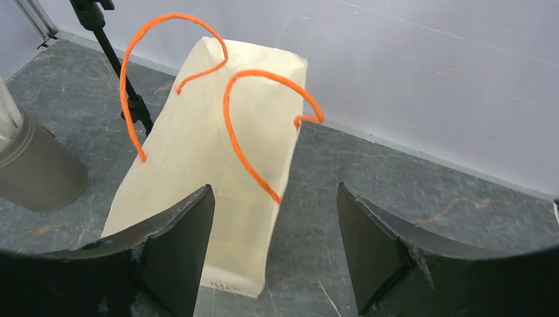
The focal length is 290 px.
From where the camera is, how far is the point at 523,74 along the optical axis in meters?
0.394

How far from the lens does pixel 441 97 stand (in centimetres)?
46.9

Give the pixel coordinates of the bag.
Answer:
(218,166)

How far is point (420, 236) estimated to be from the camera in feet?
0.270

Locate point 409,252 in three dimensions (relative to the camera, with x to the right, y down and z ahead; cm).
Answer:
(3.2, 2.3, 6.9)

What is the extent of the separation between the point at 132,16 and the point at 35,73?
0.804 feet

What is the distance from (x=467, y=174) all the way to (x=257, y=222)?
42.2 cm

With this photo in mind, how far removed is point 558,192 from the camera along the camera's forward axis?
1.772 ft

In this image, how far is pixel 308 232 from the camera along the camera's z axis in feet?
1.556

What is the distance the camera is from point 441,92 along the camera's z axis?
1.506 feet

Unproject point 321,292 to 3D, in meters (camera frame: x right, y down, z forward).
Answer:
(0.066, 0.202, 0.431)

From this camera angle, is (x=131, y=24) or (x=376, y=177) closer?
(x=376, y=177)

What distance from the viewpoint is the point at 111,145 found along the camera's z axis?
0.523 meters

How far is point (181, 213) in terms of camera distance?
10.3cm

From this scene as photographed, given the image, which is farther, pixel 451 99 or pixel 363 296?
pixel 451 99

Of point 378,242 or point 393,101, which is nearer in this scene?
point 378,242

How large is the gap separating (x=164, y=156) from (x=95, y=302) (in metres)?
0.198

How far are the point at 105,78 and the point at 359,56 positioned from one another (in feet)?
1.694
